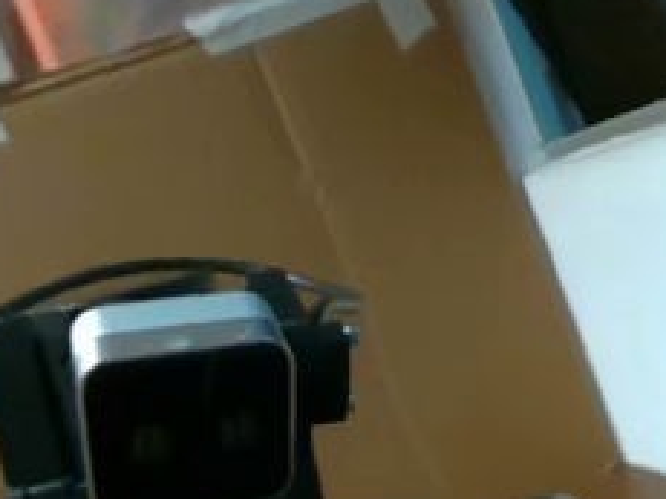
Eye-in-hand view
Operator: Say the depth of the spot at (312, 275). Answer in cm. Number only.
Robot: 97.8
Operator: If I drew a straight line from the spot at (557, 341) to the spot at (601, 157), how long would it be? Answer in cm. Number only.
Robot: 24.4
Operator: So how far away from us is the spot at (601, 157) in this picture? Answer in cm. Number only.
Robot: 88.3
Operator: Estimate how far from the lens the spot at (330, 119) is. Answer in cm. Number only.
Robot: 99.5
